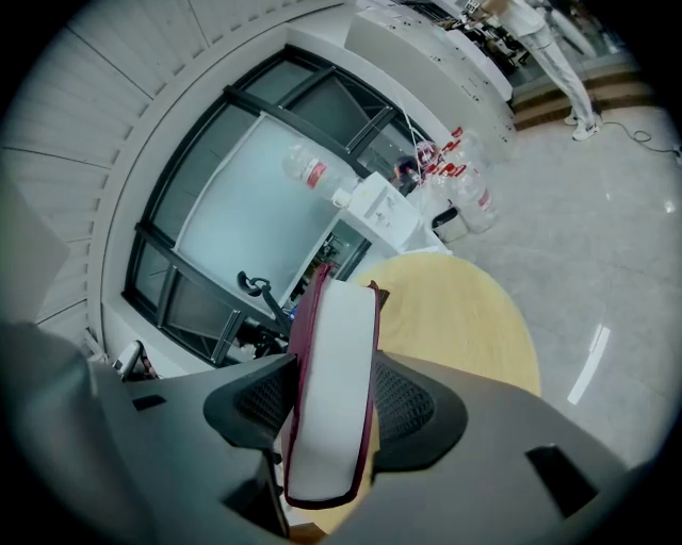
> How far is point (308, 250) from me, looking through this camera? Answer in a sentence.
That's 1.50 metres.
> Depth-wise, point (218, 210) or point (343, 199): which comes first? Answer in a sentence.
Point (343, 199) sits closer.
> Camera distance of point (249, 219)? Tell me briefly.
1.33 metres from the camera.
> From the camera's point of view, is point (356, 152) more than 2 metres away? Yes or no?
no
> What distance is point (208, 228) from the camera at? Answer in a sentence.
That's 1.25 metres.
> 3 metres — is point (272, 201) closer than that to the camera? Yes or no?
yes
